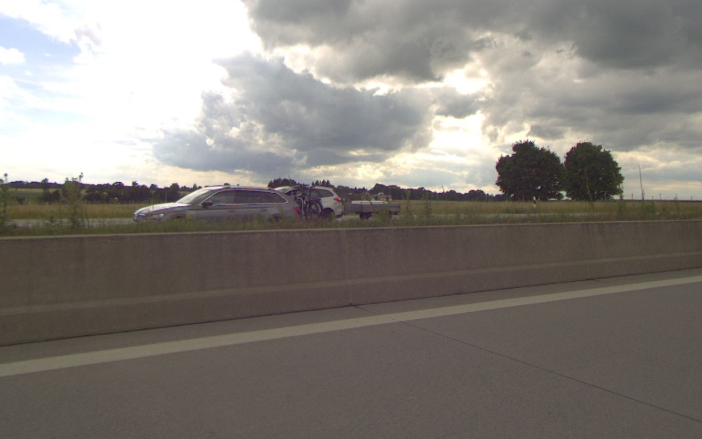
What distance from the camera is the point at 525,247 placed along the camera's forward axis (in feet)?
30.6

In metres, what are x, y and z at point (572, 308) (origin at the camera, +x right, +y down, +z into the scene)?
(2.60, 1.00, 7.17)

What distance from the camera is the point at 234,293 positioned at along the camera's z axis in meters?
6.14

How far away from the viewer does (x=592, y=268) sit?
10.2 m

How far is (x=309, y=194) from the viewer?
54.5ft

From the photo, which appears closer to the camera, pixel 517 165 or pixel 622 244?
pixel 622 244

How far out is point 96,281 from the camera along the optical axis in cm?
527

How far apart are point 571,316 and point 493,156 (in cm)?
5771

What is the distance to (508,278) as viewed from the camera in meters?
8.92

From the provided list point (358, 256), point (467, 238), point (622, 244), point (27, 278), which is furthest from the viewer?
point (622, 244)

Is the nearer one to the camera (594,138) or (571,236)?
(571,236)

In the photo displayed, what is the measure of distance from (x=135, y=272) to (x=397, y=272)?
11.4 ft

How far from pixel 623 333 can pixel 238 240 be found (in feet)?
13.3

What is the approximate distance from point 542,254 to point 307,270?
448 centimetres

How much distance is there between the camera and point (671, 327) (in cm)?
652

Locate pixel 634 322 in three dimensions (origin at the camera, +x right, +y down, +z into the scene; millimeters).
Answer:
(3056, 1062, 6671)

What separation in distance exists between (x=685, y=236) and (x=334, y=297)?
8.85 meters

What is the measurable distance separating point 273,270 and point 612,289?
5.02 meters

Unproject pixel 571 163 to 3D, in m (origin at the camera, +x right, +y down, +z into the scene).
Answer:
(24.53, -6.16, 66.87)

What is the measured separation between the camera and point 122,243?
18.0ft

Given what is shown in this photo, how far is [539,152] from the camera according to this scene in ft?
192

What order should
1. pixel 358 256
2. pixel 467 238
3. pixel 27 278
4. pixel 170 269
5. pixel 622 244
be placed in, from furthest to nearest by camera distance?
pixel 622 244 → pixel 467 238 → pixel 358 256 → pixel 170 269 → pixel 27 278

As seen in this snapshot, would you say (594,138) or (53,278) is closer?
(53,278)
